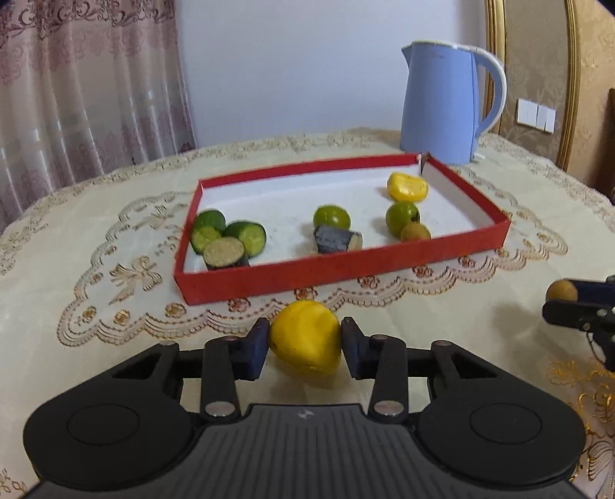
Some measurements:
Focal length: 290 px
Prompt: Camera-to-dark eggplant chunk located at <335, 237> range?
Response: About 22.1 centimetres

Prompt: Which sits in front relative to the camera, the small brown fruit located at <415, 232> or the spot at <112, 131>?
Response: The small brown fruit located at <415, 232>

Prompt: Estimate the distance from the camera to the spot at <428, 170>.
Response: About 37.3 centimetres

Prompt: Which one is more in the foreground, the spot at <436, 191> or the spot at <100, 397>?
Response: The spot at <100, 397>

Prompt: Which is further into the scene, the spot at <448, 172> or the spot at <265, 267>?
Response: The spot at <448, 172>

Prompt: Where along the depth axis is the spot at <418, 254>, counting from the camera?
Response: About 22.8 centimetres

